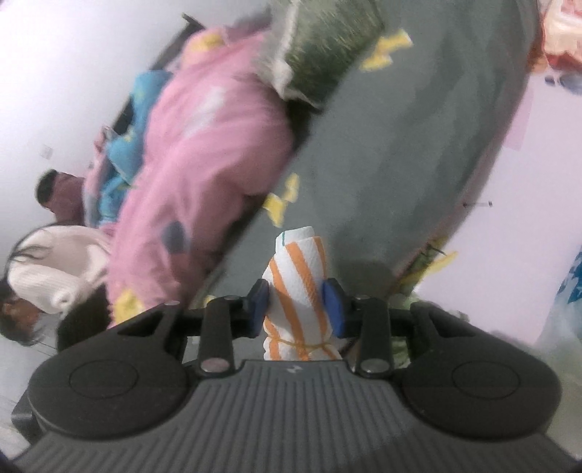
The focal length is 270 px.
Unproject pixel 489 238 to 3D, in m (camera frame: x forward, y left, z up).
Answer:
(0.188, -0.166, -0.011)

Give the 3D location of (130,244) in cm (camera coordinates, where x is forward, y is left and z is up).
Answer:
(41.2, 28.8, -3.3)

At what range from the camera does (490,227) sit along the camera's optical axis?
191mm

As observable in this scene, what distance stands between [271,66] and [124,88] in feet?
6.85

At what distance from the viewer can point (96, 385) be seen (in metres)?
0.04

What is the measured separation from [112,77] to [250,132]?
7.060 ft

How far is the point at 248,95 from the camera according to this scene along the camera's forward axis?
374mm

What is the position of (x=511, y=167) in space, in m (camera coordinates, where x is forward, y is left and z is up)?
(0.189, -0.204, 0.055)

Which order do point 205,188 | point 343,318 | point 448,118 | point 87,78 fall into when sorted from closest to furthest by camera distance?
point 343,318 < point 448,118 < point 205,188 < point 87,78

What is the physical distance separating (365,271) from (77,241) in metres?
0.99

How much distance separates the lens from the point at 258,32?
0.58 meters

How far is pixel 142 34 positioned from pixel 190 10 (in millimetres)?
441

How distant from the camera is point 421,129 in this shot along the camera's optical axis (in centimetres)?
23.0

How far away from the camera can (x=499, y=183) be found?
0.20 m

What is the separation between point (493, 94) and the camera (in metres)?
0.20

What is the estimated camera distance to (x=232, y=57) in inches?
19.49

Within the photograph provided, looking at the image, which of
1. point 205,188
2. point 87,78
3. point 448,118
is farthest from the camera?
point 87,78

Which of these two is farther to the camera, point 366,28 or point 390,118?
point 366,28

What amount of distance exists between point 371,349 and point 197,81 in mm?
593

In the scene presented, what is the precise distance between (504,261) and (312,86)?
0.36 metres

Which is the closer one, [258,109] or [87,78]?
[258,109]

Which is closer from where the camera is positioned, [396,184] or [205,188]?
[396,184]

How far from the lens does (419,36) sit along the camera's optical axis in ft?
0.75
